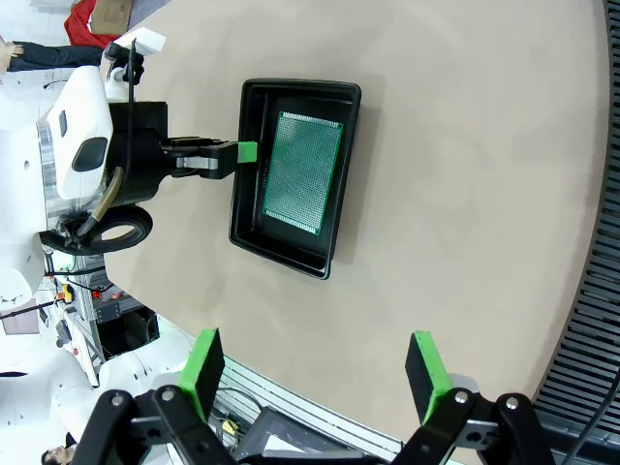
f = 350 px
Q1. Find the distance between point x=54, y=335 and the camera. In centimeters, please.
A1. Approximately 219.8 cm.

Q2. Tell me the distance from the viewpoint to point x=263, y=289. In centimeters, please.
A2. Approximately 43.9 cm.

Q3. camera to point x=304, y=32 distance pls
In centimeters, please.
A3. Approximately 33.3 cm.

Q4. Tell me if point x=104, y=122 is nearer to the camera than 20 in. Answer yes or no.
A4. Yes.

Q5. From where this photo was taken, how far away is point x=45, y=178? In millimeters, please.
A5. Approximately 189 mm.

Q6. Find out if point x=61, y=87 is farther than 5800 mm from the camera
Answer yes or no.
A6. No.

